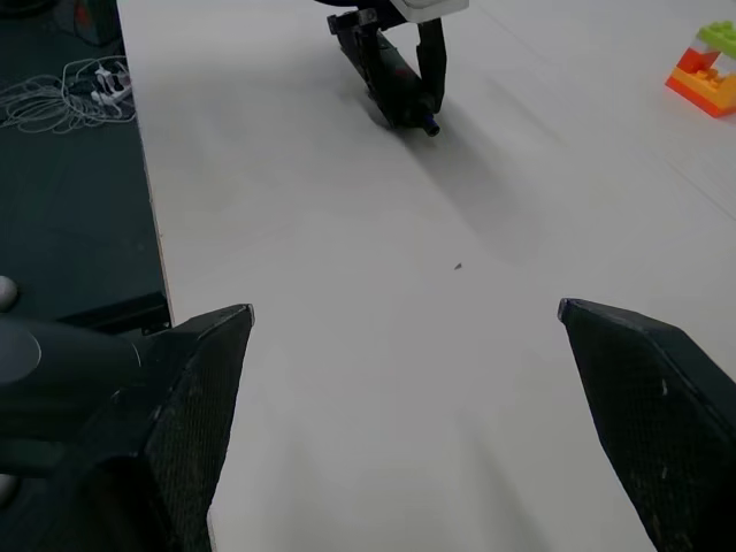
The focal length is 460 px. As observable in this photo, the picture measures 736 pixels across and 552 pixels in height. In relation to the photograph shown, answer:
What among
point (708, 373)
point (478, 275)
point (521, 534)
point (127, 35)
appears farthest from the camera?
point (127, 35)

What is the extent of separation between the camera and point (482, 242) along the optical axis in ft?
0.94

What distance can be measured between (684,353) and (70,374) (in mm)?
422

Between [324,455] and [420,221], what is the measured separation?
0.520 ft

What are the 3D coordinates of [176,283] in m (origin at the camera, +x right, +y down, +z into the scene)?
(-0.103, 0.004, 0.249)

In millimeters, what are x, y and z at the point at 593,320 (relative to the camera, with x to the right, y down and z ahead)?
(46, 9, 89)

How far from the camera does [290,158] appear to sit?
31.6 cm

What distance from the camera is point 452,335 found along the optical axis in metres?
0.24

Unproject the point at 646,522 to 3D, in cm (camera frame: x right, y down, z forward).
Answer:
(4.5, 3.9, 7.2)

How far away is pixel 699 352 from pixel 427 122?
0.29 meters

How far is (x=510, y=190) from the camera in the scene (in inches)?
12.58

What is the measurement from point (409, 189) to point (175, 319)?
0.17 m

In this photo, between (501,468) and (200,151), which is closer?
(501,468)

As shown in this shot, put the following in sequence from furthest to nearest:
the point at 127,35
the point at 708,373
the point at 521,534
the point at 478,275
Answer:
the point at 127,35, the point at 478,275, the point at 521,534, the point at 708,373

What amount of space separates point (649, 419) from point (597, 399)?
0.054ft

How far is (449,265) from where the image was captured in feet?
0.90

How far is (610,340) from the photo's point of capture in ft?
0.27

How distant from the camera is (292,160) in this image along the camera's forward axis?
31.5cm

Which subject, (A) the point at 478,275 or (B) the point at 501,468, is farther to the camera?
(A) the point at 478,275

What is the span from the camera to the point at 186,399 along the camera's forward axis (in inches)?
2.61

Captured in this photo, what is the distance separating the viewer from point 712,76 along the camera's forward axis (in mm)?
409

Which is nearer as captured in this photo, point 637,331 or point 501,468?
point 637,331
